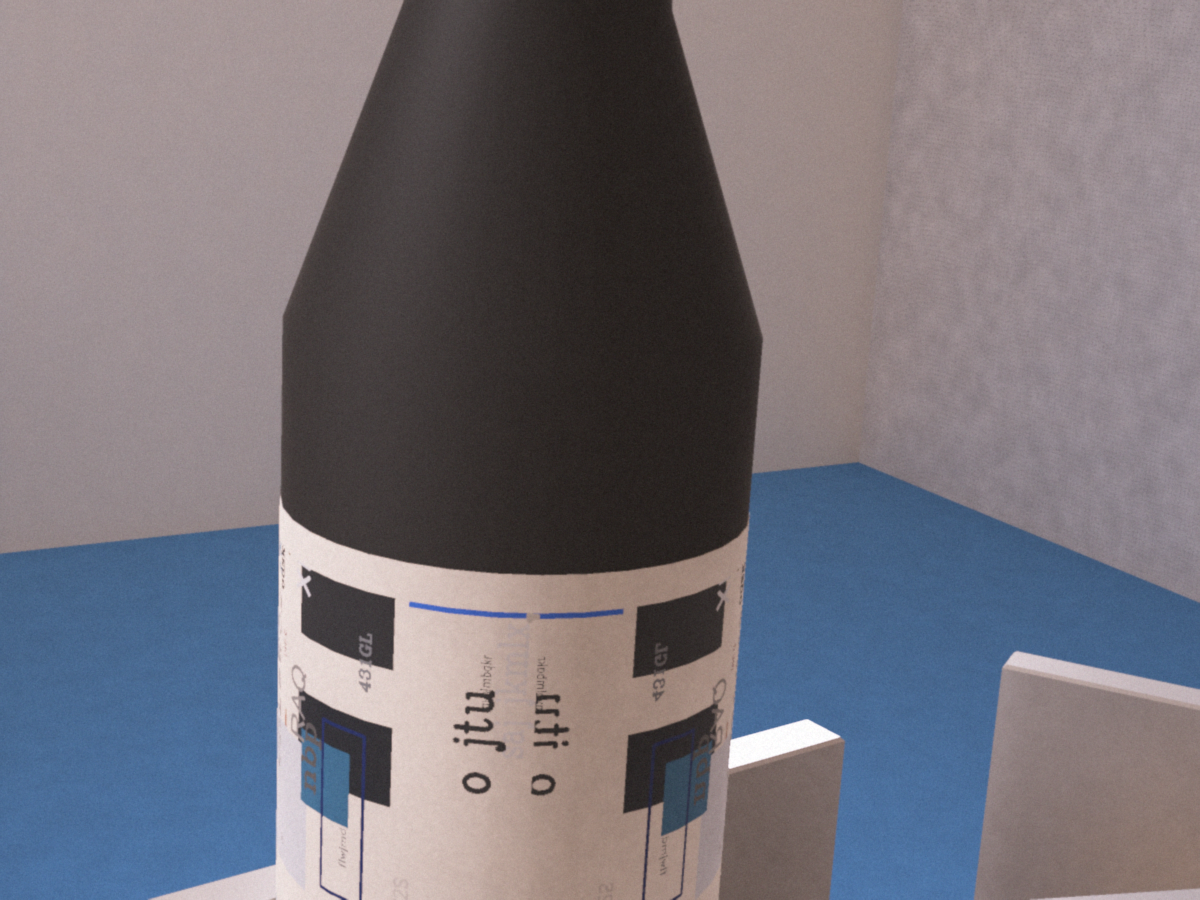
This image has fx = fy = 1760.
Which is the more distant of the surface at (363, 210) and the surface at (6, 64)? Tell me briefly. The surface at (6, 64) lies farther out.
The surface at (511, 868) and the surface at (6, 64): distance? Tell me briefly. That's roughly 3464 millimetres.
Which is the closer of the two, the surface at (1183, 350) or the surface at (596, 655)? Tell me briefly. That would be the surface at (596, 655).
Find the distance between the surface at (735, 81) and the camera. Tell me briefly. That's 4220 millimetres.
Taking depth into account, what's the distance between the surface at (363, 210) and the surface at (735, 81)? Tell me briefly. roughly 4124 millimetres
Looking at this photo, what's the depth of the surface at (723, 306)? Tell me briefly. Roughly 206 millimetres from the viewpoint.
Along the viewing direction, how far away is the surface at (511, 868)? Tell me briefly. Close to 208 millimetres.
